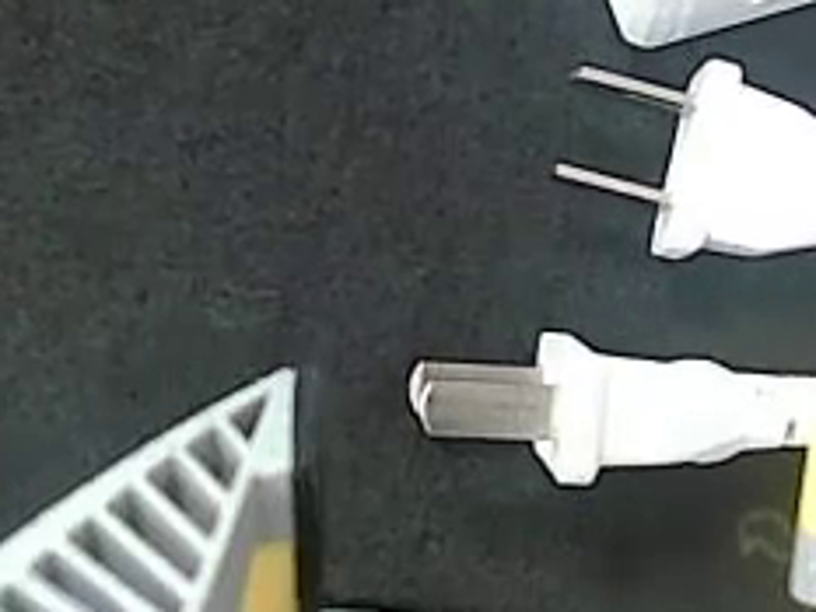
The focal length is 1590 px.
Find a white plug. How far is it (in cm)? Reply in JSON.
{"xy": [761, 183], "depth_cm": 19.0}
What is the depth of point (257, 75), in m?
0.206
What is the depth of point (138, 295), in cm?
19.7
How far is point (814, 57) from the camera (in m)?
0.205
